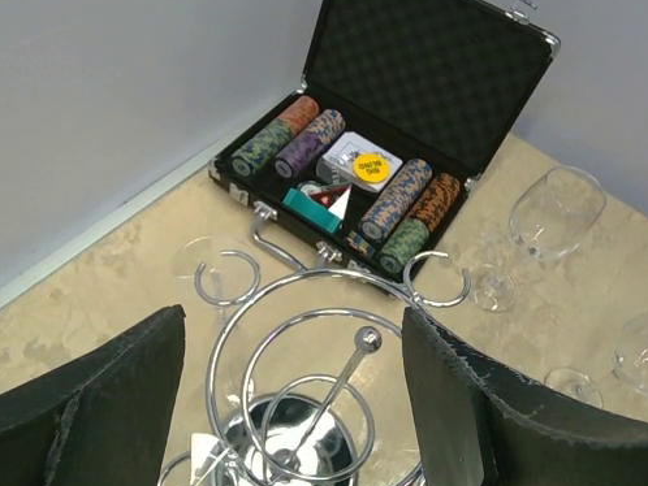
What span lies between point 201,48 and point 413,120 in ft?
0.98

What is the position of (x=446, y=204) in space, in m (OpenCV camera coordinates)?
(0.161, -0.050, 0.665)

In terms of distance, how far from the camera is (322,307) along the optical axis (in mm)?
599

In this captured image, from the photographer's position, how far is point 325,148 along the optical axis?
704 mm

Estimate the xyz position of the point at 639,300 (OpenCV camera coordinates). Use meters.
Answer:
(0.422, 0.077, 0.676)

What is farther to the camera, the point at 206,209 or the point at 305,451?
the point at 206,209

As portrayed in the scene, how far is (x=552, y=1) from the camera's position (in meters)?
0.70

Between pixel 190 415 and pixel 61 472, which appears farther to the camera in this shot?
pixel 190 415

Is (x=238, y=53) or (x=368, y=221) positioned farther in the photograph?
(x=238, y=53)

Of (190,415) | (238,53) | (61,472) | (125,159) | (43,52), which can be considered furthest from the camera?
(238,53)

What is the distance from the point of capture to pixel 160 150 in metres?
0.66

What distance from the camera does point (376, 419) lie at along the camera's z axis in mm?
536

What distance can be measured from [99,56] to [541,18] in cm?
59.5

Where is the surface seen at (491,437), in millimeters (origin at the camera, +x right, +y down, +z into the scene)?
(25, 29, 76)

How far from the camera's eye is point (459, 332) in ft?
2.00

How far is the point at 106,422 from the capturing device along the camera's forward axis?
3.55 inches

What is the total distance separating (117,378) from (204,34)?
58.2cm

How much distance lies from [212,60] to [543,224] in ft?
1.47

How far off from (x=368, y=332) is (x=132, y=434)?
158 mm

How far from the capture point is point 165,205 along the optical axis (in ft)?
2.12

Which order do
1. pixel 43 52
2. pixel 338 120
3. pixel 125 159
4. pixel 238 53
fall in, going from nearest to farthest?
pixel 43 52, pixel 125 159, pixel 238 53, pixel 338 120

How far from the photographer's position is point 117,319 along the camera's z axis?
1.815 ft

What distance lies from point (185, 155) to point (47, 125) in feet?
0.74
